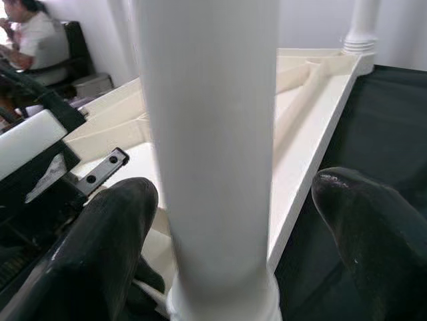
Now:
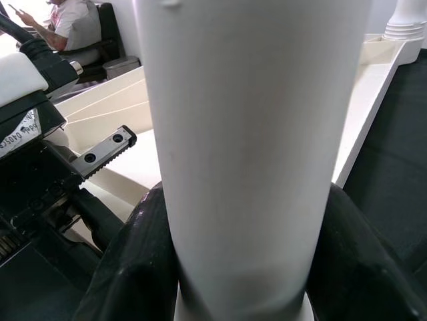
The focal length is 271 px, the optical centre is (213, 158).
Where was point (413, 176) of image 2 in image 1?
[369, 175]
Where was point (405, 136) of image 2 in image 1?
[362, 141]
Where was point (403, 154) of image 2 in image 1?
[361, 156]
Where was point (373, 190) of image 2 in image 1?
hidden
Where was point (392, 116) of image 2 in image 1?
[352, 124]
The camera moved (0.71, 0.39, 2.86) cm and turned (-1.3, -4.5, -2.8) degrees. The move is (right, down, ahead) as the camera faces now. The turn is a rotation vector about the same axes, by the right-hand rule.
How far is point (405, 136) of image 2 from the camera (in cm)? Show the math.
Match in image 1: (362, 141)
Lens distortion: small
With the camera's turn undone = (362, 141) rotated by (1.3, 4.5, 2.8) degrees = (392, 142)
Parallax in x = 392 − 405 = -13 px
Pixels from centre = 392 − 213 = 179 px
Depth = (focal length × move right − pixels from centre × move ahead) ÷ parallax = (271 × 0.71 − 179 × 2.86) ÷ (-13) = (192.41 − 511.94) ÷ (-13) = -319.53 ÷ (-13) = 24.6 cm
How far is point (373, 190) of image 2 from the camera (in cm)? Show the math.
Match in image 1: hidden, so can't triangulate
Depth ≈ 19.3 cm
